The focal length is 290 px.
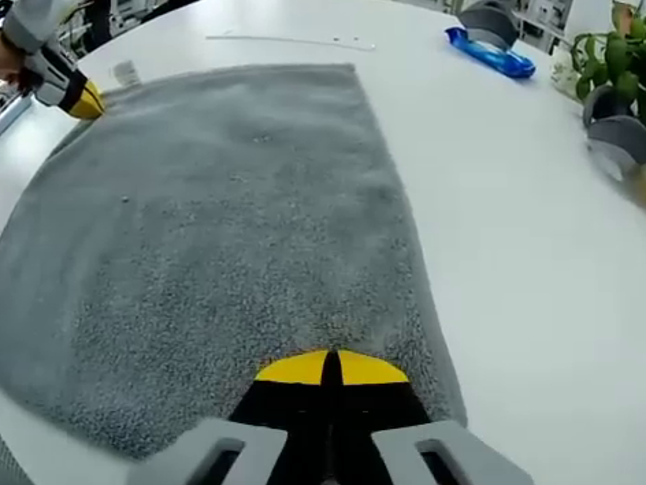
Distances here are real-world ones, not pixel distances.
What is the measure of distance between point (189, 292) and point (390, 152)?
166 mm

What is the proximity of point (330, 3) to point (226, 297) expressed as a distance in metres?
0.778

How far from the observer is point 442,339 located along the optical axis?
0.127 m

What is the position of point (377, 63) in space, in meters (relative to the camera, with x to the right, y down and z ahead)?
(0.068, -0.222, 0.308)

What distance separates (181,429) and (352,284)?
0.340 ft

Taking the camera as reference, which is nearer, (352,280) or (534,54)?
(352,280)

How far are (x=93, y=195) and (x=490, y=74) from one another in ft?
1.690

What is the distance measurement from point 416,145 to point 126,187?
22.1cm

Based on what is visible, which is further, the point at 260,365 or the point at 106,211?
the point at 106,211

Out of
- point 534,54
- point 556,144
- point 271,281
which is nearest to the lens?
point 271,281

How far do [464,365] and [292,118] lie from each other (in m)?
0.210

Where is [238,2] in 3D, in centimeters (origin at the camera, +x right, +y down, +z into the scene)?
(-25.4, -70.9, 61.3)

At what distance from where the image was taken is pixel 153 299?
12.4 cm

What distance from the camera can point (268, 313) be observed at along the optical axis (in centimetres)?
12.6

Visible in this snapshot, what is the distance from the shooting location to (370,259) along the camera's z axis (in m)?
0.143

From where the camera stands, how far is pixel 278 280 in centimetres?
13.5

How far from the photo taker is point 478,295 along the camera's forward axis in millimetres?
143

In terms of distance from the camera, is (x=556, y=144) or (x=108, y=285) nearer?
(x=108, y=285)

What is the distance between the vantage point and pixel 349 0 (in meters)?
0.602

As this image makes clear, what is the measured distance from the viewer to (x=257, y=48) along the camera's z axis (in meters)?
0.332

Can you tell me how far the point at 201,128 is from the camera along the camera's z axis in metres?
0.210

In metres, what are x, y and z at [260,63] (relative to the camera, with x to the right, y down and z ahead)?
(-0.076, -0.216, 0.298)

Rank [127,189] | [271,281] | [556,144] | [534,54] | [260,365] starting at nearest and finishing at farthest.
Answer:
[260,365], [271,281], [127,189], [556,144], [534,54]
